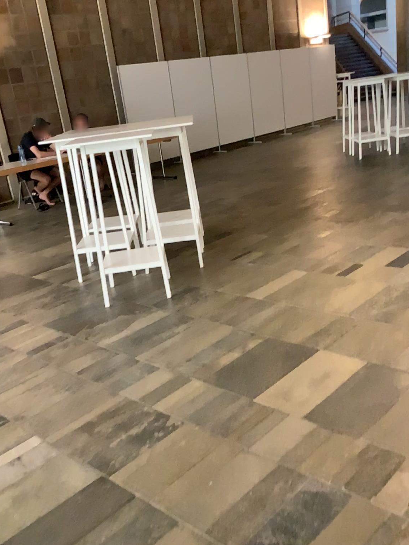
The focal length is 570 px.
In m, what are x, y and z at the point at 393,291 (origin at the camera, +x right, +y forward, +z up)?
(1.25, 3.76, -0.13)

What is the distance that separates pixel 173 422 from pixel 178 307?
4.71 ft

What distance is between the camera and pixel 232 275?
449cm

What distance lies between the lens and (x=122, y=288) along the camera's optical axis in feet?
14.8

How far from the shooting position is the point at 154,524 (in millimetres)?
2030

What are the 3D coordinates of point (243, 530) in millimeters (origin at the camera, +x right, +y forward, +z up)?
(134, 1951, -887)

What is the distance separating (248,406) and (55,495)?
0.95m

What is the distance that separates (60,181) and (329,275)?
7.34 ft

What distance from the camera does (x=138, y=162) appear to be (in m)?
4.05

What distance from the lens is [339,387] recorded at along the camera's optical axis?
2.74 metres

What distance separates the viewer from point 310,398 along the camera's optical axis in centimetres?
269

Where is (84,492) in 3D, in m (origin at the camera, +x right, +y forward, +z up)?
(-0.47, 2.25, -0.87)

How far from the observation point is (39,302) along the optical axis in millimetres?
4515

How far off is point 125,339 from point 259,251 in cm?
176

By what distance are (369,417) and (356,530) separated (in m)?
0.67

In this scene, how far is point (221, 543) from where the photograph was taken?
1904 millimetres

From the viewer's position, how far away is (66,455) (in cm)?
251

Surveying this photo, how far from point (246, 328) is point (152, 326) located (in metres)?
0.64
